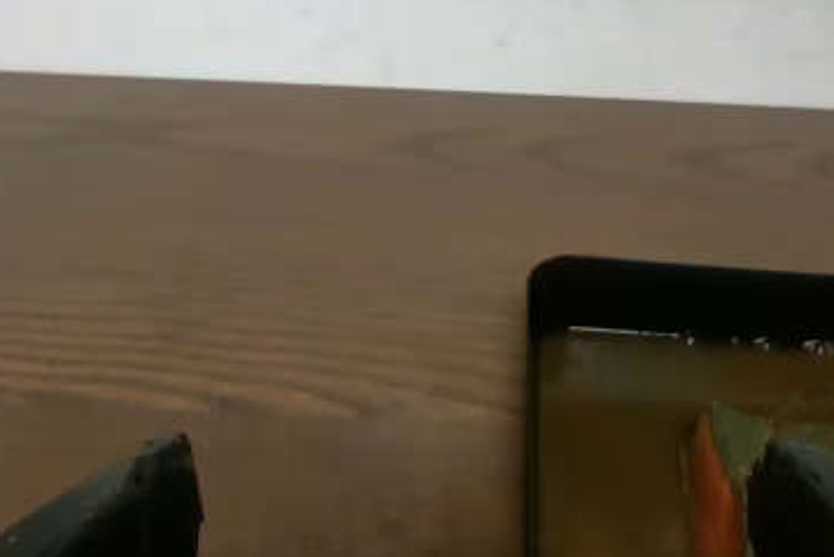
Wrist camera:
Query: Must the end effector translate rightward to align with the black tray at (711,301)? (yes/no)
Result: Yes.
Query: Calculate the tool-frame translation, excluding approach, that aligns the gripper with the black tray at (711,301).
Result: Right 11.1 cm, down 12.6 cm.
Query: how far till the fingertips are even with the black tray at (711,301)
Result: About 23.2 cm.
